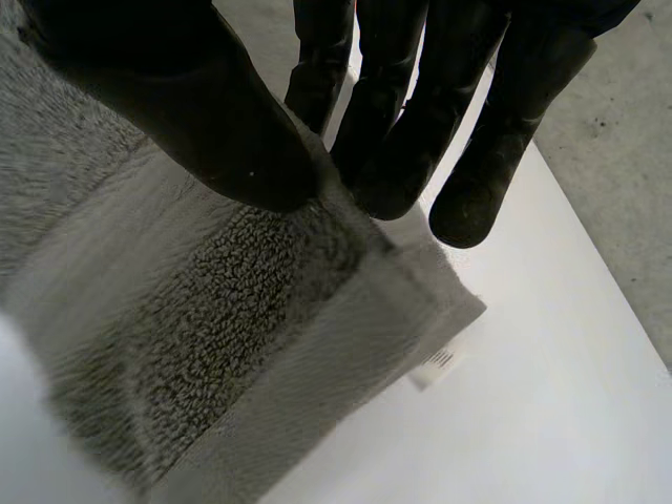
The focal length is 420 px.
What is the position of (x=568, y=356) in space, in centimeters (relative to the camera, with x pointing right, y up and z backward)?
(22.5, -10.3, -39.1)

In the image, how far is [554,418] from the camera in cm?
33.6

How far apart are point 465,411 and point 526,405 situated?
71 mm

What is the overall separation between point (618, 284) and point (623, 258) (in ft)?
0.11

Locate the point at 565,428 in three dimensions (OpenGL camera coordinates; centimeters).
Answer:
(19.2, -14.9, -33.8)

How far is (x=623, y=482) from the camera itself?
0.35 meters

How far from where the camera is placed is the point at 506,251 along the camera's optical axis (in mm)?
419

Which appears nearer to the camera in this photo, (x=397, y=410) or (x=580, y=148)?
(x=397, y=410)

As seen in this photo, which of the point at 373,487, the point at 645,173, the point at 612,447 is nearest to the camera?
the point at 373,487

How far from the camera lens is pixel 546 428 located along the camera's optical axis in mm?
325

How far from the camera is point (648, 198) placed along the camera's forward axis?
482 millimetres

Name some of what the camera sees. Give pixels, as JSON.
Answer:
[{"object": "small white label", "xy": [437, 365]}]

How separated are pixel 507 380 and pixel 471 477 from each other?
91mm

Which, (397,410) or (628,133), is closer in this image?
(397,410)

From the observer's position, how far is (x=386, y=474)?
0.23m

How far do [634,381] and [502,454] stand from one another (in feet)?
0.83

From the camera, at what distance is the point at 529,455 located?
30.1cm

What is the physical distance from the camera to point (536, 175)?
0.52 meters
